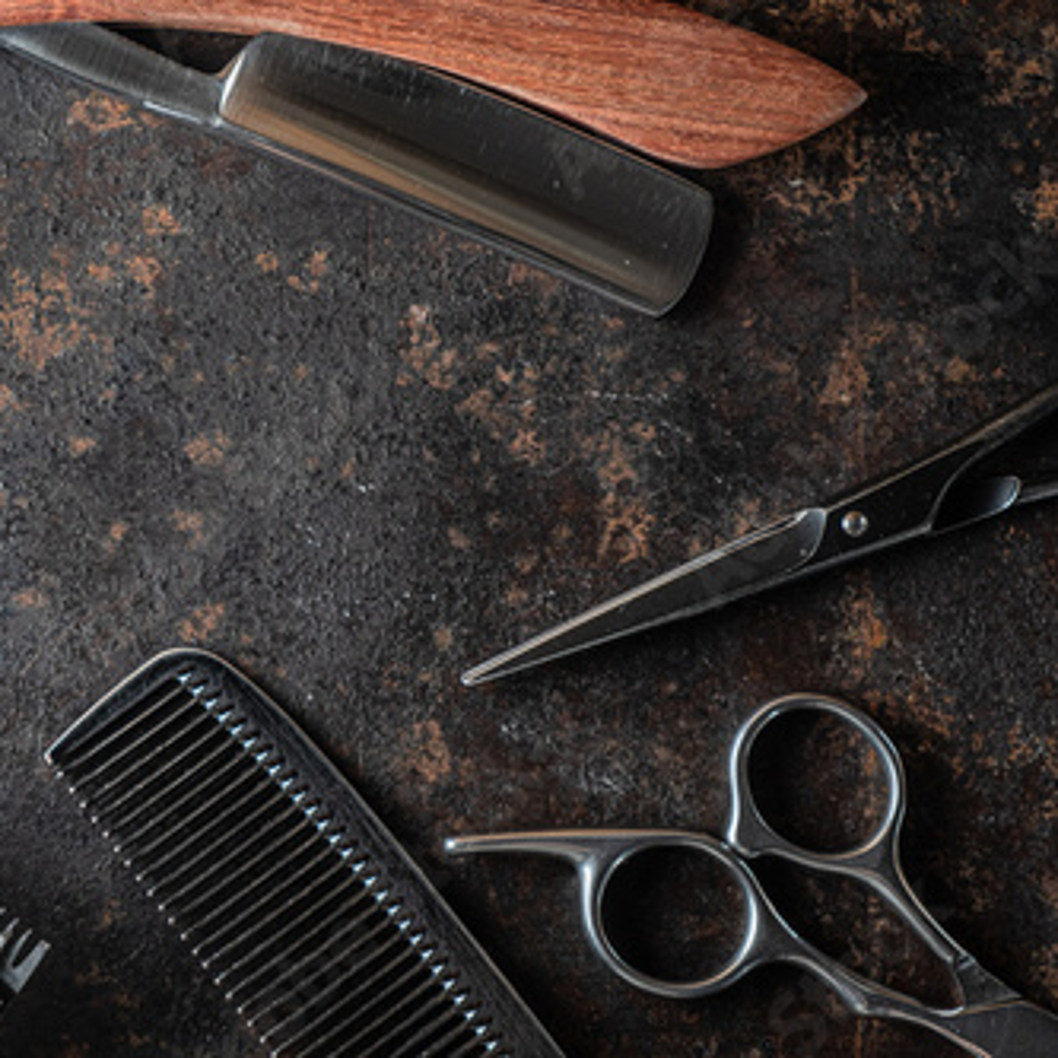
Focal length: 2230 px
- the scissors blade at pixel (675, 595) → the black comb at pixel (284, 875) length: 7.2 cm
- 3D distance between the spot at (395, 630) and the spot at (532, 894): 4.5 cm
- the spot at (776, 837) distance from lens: 33.0 cm
- estimated 3D distance, the spot at (776, 837) to the spot at (538, 157): 10.7 cm
- range to the spot at (538, 157): 33.5 cm
- camera-to-black comb at pixel (284, 875) distance: 33.6 cm
